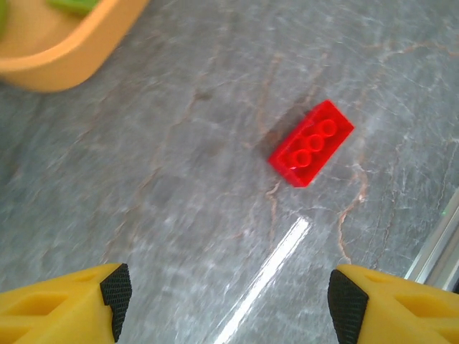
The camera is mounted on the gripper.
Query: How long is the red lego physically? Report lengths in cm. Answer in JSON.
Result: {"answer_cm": 6.5}
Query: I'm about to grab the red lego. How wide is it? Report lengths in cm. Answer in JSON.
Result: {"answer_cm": 3.3}
